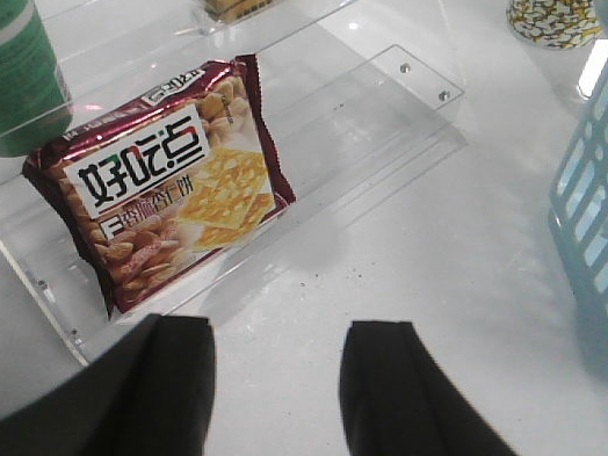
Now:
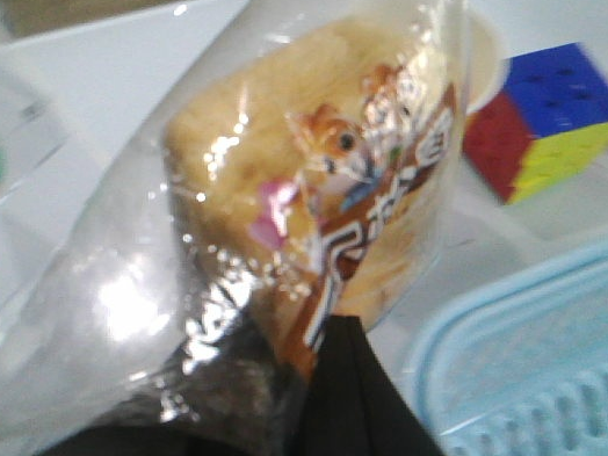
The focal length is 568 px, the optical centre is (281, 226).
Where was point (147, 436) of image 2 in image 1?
on the gripper
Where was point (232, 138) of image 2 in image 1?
out of view
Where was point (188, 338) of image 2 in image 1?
out of view
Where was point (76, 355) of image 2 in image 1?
out of view
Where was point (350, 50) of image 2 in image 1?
out of view
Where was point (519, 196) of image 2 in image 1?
out of view
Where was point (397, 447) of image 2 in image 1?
on the gripper
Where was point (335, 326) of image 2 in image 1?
on the gripper
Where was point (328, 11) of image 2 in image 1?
out of view
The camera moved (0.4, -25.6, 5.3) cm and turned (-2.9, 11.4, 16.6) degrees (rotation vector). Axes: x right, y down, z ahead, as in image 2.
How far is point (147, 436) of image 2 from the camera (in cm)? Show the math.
Same point in image 1: it moves with the camera, so can't triangulate
Depth ≈ 7.6 cm
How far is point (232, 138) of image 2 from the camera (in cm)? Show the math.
Same point in image 1: out of view, so can't triangulate
Depth ≈ 11.2 cm
